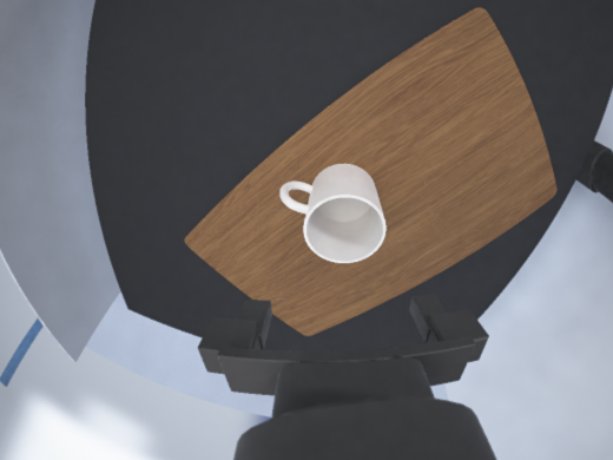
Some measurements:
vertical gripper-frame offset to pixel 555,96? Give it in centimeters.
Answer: 18.0 up
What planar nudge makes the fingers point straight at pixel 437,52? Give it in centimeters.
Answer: 12.9 to the right, 19.9 up
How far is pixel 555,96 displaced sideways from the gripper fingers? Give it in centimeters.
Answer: 33.6 to the right
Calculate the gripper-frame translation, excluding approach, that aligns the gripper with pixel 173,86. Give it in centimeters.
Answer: 21.1 to the left, 17.0 up
